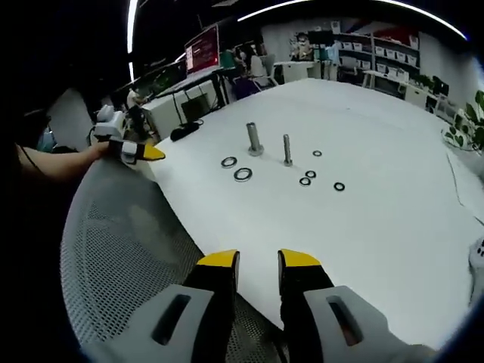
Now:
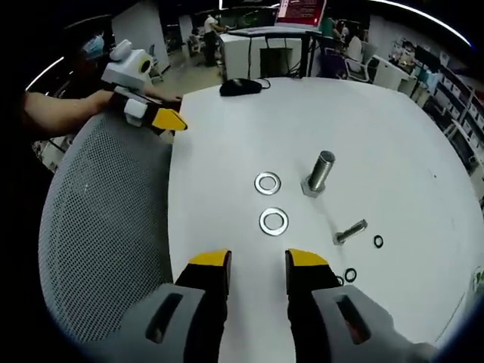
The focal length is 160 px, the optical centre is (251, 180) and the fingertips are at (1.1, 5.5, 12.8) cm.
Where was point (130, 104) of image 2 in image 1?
[125, 145]
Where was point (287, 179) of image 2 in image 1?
[239, 156]
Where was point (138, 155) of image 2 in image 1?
[136, 186]
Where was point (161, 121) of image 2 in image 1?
[149, 153]
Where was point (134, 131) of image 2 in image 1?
[128, 169]
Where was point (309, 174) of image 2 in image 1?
[251, 148]
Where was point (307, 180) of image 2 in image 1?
[250, 148]
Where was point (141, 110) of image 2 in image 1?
[133, 148]
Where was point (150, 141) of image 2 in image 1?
[141, 176]
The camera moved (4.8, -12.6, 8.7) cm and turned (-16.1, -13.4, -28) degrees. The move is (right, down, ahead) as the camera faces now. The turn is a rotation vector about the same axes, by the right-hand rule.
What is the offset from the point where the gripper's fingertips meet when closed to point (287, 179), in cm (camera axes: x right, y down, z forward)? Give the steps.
Match in image 1: (239, 156)
Lens distortion: small
Without the rotation = (239, 156) rotated by (16.1, 13.4, 28) degrees = (302, 114)
Shift in y = 114 - 179 = -65 px
Pixels from centre = 114 - 180 = -66 px
Depth = (focal length * move down - pixels from centre * move ahead) / shift = (160 * (-12.6) - (-66) * 8.7) / (-65) = (-2016 - (-574.2)) / (-65) = -1441.8 / (-65) = 22.2 cm
Right of the camera ≈ 5.2 cm
Down from the camera ≈ -0.2 cm
Offset = (right, down, depth) - fingertips = (5.2, -0.2, 22.2) - (1.1, 5.5, 12.8) = (4.1, -5.7, 9.4) cm
Between the fingers? no
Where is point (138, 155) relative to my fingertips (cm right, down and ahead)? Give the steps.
Match in image 1: (136, 186)
Lens distortion: large, but it has little effect on this depth
Without the rotation = (136, 186) rotated by (16.1, 13.4, 28) degrees = (199, 100)
Shift in x = 199 - 138 = 61 px
Pixels from centre = 199 - 251 = -52 px
Depth = (focal length * move right - pixels from centre * move ahead) / shift = (160 * 4.8 - (-52) * 8.7) / 61 = (768 - (-452.4)) / 61 = 1220.4 / 61 = 20.0 cm
Right of the camera ≈ -17.5 cm
Down from the camera ≈ -3.9 cm
Offset = (right, down, depth) - fingertips = (-17.5, -3.9, 20.0) - (1.1, 5.5, 12.8) = (-18.6, -9.4, 7.2) cm
Between the fingers? no
